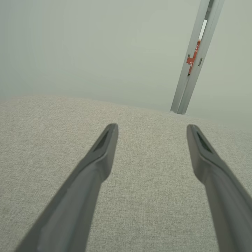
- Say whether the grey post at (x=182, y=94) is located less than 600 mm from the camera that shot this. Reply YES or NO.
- NO
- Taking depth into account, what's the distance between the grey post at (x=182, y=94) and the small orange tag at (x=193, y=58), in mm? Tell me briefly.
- roughly 158 mm
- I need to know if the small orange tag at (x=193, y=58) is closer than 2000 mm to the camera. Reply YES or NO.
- YES
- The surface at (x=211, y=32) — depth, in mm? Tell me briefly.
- 601 mm or so.
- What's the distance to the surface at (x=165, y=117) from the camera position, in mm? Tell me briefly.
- Maybe 439 mm.
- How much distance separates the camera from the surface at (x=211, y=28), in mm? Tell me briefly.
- Roughly 594 mm.
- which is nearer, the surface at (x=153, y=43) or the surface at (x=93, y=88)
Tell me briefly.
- Looks like the surface at (x=153, y=43).
